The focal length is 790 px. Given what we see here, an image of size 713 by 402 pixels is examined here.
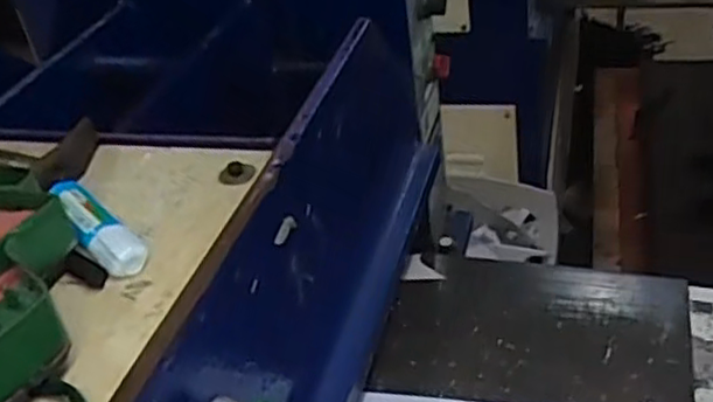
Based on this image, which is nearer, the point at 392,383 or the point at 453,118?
the point at 392,383

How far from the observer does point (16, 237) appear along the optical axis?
41.2cm

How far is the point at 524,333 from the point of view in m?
0.80

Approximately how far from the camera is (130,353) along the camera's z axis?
1.305 ft

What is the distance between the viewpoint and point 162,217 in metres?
0.48

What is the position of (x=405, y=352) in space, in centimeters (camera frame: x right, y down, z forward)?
(4.9, 15.1, 79.1)

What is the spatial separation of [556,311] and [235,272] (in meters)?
0.48

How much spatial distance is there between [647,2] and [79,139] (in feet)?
4.18

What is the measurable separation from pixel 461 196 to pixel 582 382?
31.82 inches

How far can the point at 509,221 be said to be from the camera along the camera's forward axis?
5.062ft

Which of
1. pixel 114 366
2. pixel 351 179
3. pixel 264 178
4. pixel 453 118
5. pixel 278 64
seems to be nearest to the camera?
pixel 114 366

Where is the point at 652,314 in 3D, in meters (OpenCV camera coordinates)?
(0.307, 0.118, 0.806)

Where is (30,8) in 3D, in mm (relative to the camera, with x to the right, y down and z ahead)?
(-356, -210, 893)

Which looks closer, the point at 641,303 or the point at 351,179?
the point at 351,179

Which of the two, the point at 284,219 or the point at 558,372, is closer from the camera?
the point at 284,219

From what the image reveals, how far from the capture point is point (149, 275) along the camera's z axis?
439 mm

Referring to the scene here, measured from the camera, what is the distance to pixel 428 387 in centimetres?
74.8

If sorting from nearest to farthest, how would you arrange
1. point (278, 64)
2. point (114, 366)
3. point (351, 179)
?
1. point (114, 366)
2. point (351, 179)
3. point (278, 64)

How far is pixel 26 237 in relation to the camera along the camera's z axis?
0.42 m

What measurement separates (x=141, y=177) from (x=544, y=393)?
424 millimetres

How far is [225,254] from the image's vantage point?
1.428 ft

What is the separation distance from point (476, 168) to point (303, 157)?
1110 millimetres

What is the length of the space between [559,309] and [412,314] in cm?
15.5
